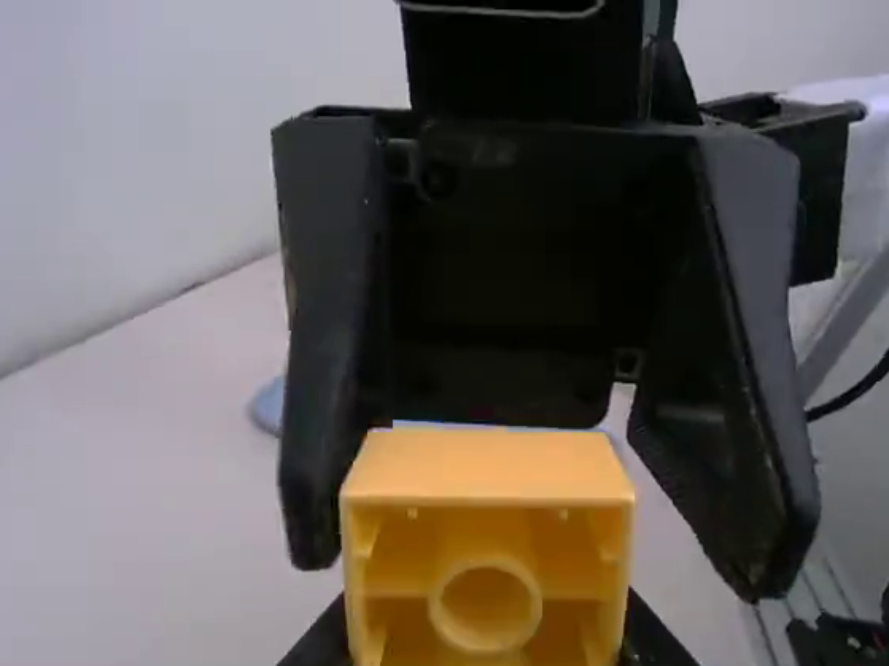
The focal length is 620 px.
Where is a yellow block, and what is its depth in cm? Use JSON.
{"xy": [489, 536], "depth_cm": 6.9}
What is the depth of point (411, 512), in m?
0.07
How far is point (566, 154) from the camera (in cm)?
12.2
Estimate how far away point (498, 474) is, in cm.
7.1
